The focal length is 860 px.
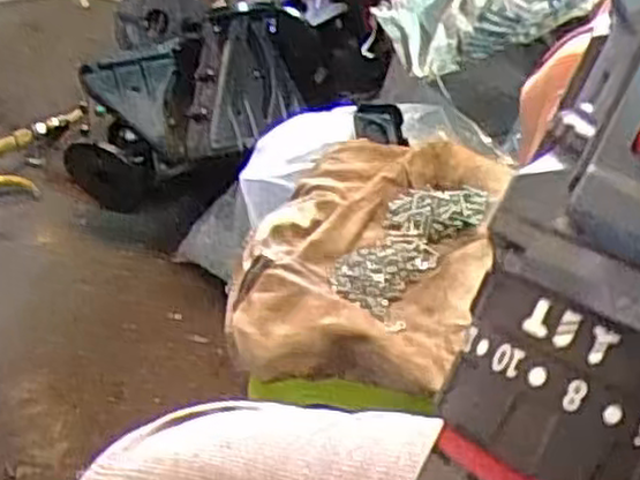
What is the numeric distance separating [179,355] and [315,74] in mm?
417

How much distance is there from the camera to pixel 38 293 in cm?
100.4

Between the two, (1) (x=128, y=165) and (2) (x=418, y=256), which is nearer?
(2) (x=418, y=256)

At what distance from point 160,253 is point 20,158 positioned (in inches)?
9.84

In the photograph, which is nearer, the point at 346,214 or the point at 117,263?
the point at 346,214

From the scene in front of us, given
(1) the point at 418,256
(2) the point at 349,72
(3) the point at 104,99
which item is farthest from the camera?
(2) the point at 349,72

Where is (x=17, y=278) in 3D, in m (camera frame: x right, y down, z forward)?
(-0.361, 0.046, 1.019)

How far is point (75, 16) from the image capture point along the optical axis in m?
1.340

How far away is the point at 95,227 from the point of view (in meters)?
1.076

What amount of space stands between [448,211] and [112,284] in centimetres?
45.9

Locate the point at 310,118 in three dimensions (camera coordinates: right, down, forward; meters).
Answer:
(-0.010, -0.130, 0.924)

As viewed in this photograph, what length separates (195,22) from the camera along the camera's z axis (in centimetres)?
94.8

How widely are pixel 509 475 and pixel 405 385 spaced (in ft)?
1.499

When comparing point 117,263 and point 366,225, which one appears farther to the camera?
point 117,263

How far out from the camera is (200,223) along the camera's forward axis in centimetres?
100.5

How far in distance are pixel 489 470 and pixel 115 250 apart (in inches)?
36.47

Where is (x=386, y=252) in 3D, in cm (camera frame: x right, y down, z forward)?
(5.3, 1.0, 68.9)

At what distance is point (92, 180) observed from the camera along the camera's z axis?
1055 mm

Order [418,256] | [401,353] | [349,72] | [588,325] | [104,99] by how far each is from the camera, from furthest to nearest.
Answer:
[349,72], [104,99], [418,256], [401,353], [588,325]

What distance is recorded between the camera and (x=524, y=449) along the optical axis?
16.0cm

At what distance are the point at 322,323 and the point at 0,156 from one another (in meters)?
0.676

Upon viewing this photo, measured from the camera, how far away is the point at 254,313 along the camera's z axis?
24.57 inches

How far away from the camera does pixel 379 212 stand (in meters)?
0.715
